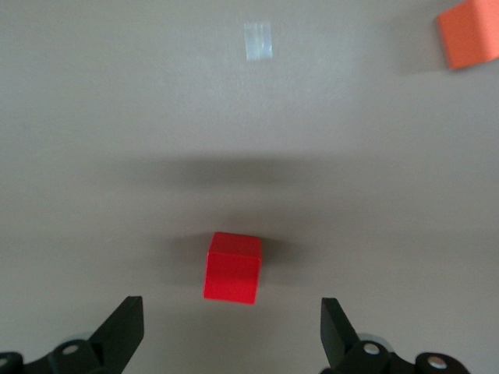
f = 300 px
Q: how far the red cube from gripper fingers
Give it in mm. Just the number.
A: 113
